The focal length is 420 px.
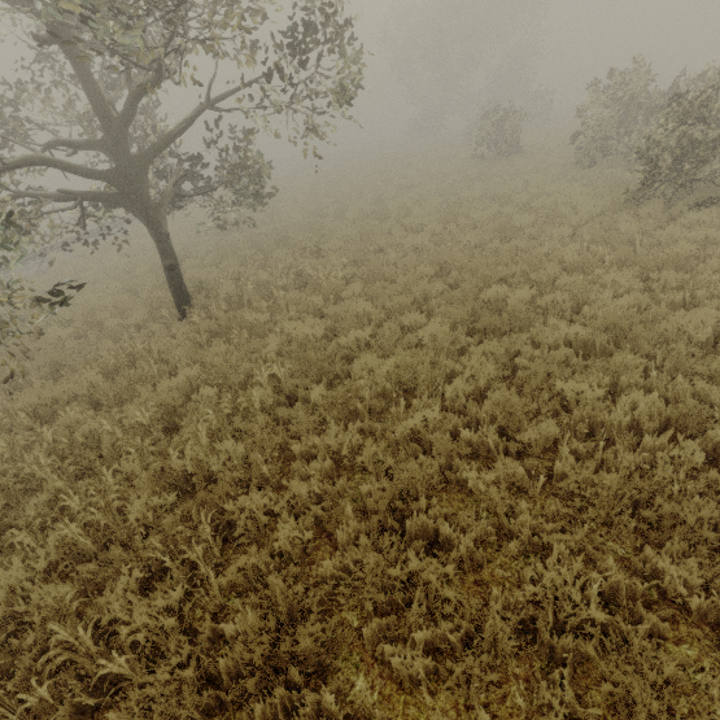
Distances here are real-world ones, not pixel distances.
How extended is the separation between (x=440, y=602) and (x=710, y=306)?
597 cm

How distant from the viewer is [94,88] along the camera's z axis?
9.01 m

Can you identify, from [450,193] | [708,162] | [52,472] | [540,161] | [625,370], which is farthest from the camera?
[540,161]

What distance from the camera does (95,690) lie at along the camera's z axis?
3546 mm

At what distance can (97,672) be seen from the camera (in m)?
3.56

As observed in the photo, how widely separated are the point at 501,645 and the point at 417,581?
778 mm

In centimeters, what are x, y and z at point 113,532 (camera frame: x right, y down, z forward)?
(-291, 204, 499)

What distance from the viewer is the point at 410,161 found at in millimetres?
29787

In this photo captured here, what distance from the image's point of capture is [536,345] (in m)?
6.79

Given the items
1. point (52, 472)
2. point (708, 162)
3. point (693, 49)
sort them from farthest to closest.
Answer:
point (693, 49) > point (708, 162) > point (52, 472)

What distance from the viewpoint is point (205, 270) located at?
1353 centimetres

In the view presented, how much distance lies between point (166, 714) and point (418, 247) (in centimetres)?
1097

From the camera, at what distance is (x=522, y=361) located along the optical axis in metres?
6.24

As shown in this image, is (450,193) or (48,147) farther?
(450,193)

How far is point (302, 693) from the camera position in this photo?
9.92 ft

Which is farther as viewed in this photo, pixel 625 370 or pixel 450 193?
pixel 450 193

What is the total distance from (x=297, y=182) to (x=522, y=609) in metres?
33.0

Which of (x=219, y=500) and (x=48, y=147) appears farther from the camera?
(x=48, y=147)

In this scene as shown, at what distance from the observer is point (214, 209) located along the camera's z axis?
52.8 ft

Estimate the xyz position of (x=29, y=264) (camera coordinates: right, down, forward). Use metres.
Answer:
(-16.80, -4.88, 21.89)

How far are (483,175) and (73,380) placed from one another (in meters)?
17.2

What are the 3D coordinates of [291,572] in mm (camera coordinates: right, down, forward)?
(-632, 1975, 3841)

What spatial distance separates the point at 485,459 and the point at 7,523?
618 centimetres
